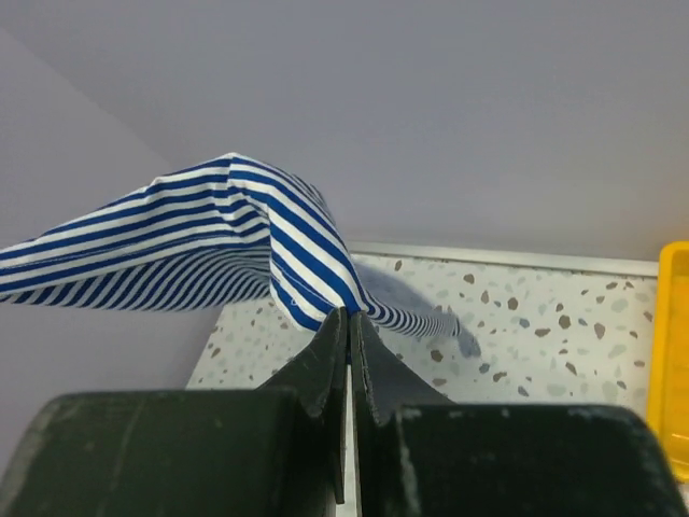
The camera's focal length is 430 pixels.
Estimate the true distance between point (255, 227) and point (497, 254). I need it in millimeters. About 524 millimeters
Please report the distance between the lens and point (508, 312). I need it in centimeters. About 58.8 centimeters
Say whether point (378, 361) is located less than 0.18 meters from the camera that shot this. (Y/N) Y
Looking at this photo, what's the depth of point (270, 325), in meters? About 0.805 meters
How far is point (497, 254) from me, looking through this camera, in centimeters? About 63.8 centimeters
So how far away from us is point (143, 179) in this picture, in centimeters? About 77.5 centimeters
